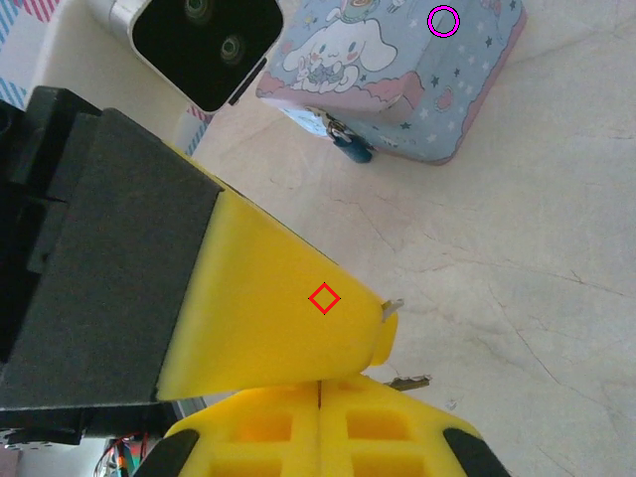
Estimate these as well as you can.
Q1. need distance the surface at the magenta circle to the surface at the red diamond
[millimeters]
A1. 217

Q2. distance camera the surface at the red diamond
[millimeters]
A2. 67

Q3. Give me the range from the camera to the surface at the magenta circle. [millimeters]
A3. 221

